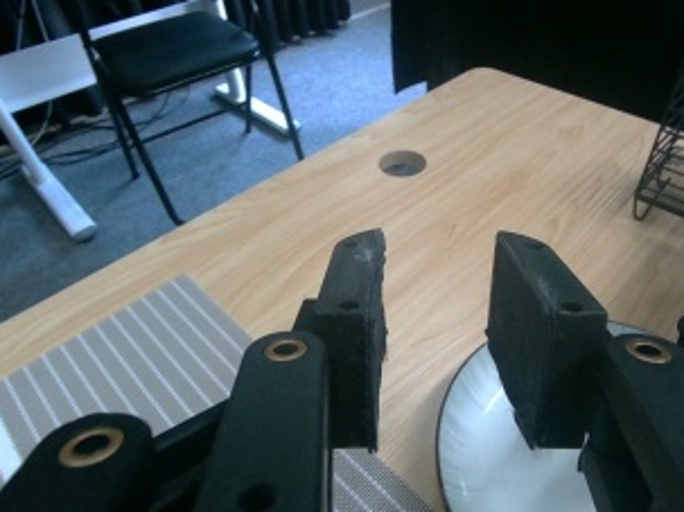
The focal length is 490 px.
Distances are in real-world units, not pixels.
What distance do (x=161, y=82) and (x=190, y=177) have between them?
17.90 inches

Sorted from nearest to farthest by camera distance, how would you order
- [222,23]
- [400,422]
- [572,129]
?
[400,422], [572,129], [222,23]

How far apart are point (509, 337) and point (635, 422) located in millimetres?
36

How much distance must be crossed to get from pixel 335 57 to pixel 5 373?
6.911 ft

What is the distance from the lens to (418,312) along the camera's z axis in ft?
1.20

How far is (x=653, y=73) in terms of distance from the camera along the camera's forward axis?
3.871ft

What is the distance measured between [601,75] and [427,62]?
1.714 feet

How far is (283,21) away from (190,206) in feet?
3.86

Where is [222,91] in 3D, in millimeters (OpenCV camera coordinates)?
(-462, -646, 1977)

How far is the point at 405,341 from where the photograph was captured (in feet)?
1.15

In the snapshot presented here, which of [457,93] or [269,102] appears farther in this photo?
[269,102]

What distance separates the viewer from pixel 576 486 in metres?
0.25

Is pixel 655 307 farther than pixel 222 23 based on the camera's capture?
No

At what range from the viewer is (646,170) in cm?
38.1

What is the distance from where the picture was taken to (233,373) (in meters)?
0.35

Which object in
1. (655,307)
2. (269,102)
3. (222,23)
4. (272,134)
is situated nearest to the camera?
(655,307)

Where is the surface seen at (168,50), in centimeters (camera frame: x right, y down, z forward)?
(-43.9, -52.5, 130.0)

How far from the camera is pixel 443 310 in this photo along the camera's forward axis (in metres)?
0.36

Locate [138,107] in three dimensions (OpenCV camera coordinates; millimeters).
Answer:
(-795, -589, 2024)

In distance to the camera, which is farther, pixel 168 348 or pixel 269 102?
pixel 269 102

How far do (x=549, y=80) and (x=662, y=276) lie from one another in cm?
126.8

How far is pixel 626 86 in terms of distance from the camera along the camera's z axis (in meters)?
1.25

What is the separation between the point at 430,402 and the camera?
12.33 inches
